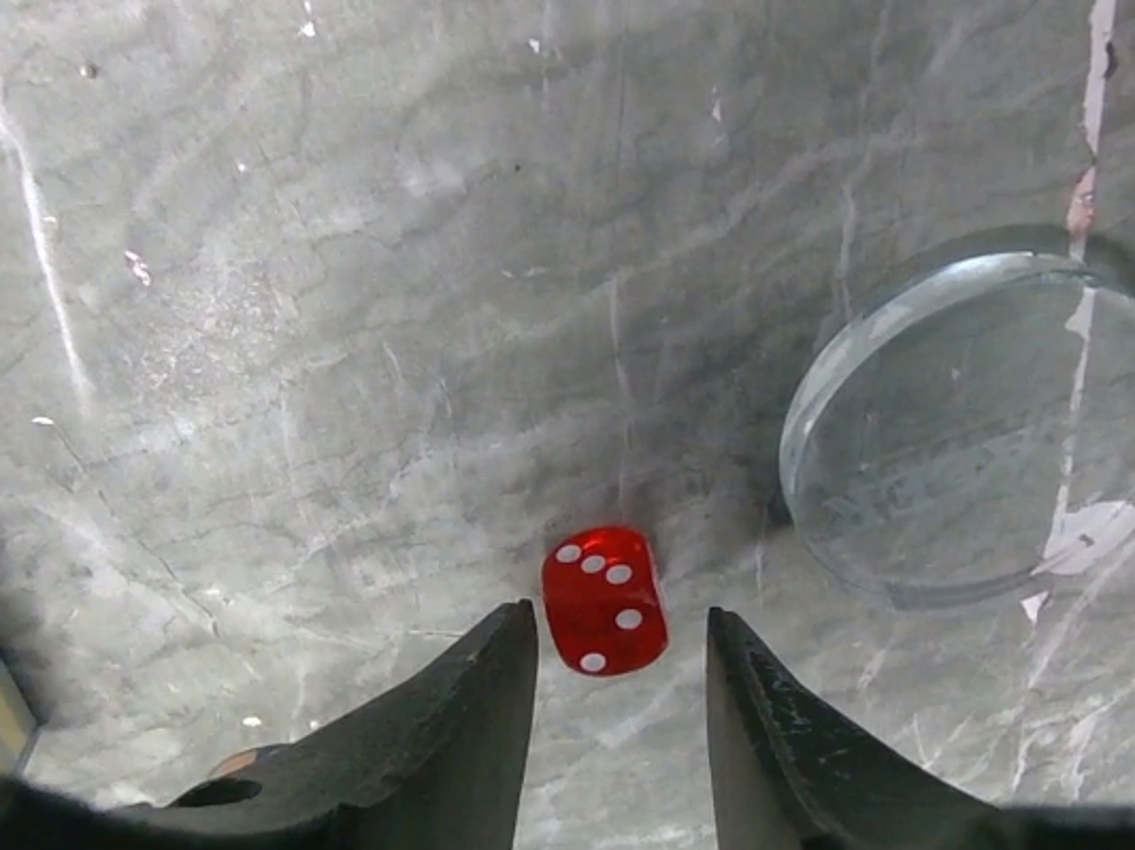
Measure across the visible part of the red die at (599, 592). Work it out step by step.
Real size ≈ 2.4 cm
Endpoints: (587, 531), (617, 674)
Size in pixels = √((617 − 587)² + (674 − 531)²) = 146 px
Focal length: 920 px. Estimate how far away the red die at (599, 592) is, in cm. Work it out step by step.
Depth = focal length × real size ÷ size in pixels = 920 × 2.4 ÷ 146 = 15.1 cm
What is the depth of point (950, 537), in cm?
15.7
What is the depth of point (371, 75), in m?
0.11
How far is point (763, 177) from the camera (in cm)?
11.9
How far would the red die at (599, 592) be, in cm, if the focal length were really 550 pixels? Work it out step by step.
Depth = focal length × real size ÷ size in pixels = 550 × 2.4 ÷ 146 = 9.0 cm
